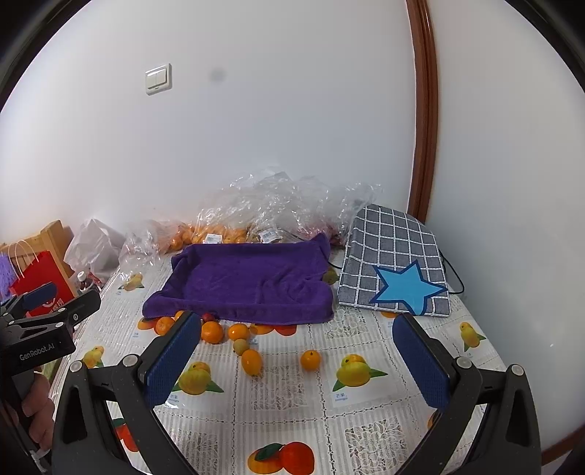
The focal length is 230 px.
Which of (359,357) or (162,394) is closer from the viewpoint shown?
(162,394)

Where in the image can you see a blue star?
[408,289]

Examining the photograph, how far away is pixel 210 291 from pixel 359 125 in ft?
1.981

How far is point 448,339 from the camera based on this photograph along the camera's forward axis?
32.1cm

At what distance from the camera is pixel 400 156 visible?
635 millimetres

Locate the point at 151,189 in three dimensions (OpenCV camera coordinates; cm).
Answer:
(-47.9, -19.5, 61.4)

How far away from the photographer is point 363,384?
277mm

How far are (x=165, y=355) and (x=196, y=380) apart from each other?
28.4cm

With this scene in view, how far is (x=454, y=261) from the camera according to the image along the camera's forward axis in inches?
21.10

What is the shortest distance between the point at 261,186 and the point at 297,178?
0.113 metres

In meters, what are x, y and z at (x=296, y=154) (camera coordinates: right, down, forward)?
(-0.001, -0.274, 0.615)

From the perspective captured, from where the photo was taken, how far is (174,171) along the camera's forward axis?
1.956 ft

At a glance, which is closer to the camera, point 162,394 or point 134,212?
point 162,394

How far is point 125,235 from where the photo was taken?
0.681 metres

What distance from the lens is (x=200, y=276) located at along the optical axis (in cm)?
49.7

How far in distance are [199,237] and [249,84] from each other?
46.4 centimetres

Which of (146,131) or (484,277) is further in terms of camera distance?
(146,131)

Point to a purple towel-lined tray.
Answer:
(252, 281)

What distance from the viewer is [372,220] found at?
565mm
